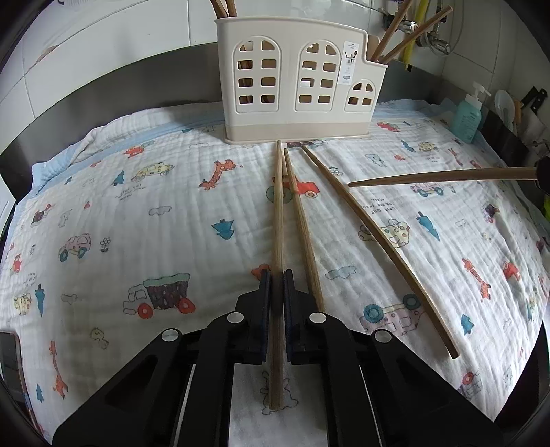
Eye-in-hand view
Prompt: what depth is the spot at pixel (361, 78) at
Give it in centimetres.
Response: roughly 18.4 cm

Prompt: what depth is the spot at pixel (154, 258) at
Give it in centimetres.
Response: roughly 13.2 cm

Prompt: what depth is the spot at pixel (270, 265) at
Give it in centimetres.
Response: roughly 13.5 cm

